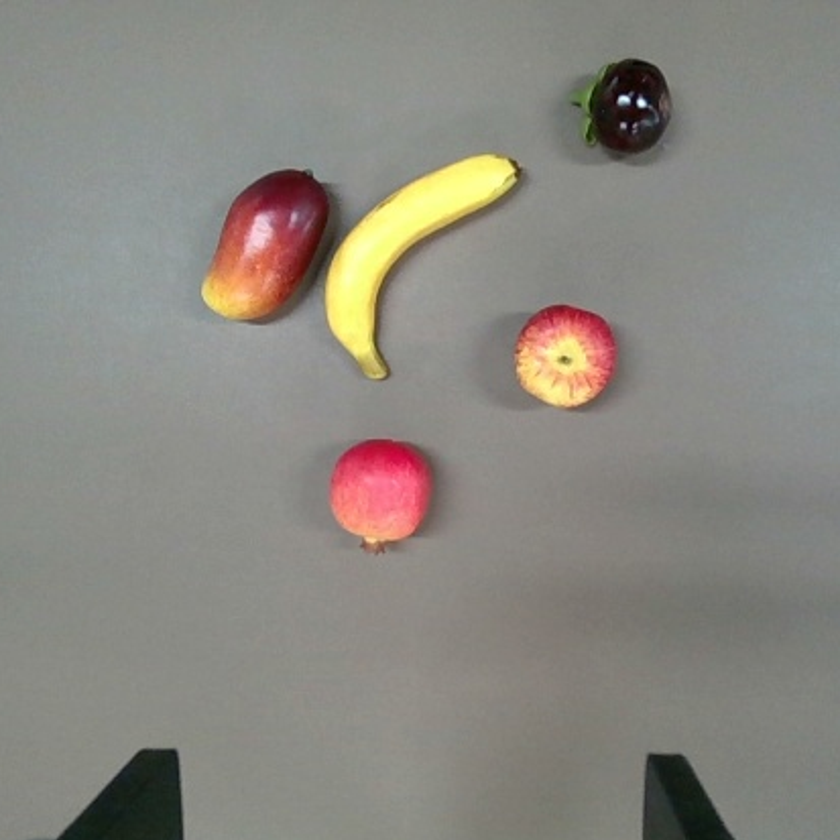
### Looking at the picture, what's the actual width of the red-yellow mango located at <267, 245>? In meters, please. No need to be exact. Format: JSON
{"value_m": 0.07}

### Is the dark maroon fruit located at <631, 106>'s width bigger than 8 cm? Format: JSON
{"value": false}

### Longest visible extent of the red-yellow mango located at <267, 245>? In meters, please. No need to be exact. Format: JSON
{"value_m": 0.12}

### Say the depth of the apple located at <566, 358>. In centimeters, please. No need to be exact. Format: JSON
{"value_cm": 56}

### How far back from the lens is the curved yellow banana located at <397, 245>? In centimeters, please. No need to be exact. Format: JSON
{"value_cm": 58}

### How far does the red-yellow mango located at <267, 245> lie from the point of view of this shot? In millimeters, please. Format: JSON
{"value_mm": 563}

